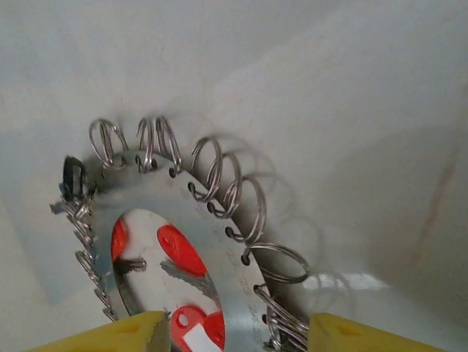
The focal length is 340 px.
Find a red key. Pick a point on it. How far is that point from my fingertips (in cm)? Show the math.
Where the fingertips would meet: pixel (239, 327), depth ~ 9.4 cm
Red key: pixel (176, 245), depth ~ 15.5 cm
Ahead = object depth - fingertip depth = 15.5 - 9.4 = 6.1 cm
Right of the fingertips ~ -2.8 cm
Down from the fingertips ~ -1.6 cm
Total distance = sqrt(ahead**2 + right**2 + down**2) = sqrt(6.1**2 + (-2.8)**2 + (-1.6)**2) = 6.9 cm
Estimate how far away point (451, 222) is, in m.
0.081
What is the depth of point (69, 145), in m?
0.189
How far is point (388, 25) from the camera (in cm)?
7.5
